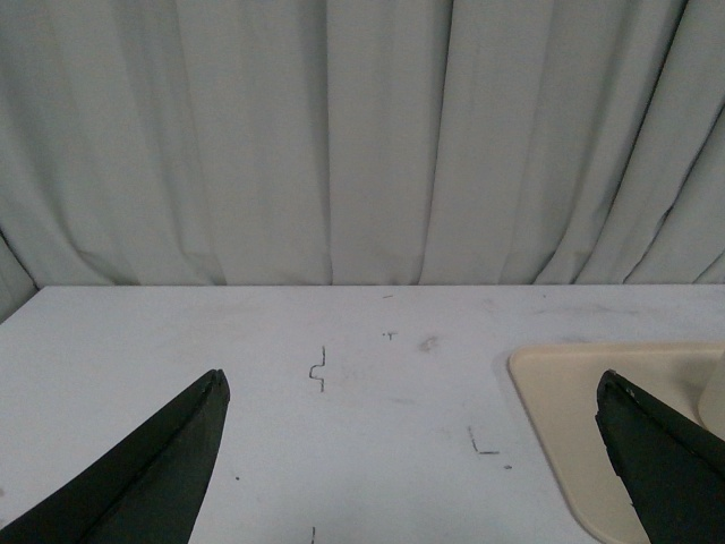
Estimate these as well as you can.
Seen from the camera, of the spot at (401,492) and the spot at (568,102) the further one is the spot at (568,102).
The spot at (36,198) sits 526 mm from the camera.
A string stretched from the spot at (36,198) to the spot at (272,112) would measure 304 mm.
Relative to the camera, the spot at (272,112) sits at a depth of 471 mm.
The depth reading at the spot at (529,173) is 528 mm.
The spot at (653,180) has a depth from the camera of 519 mm.
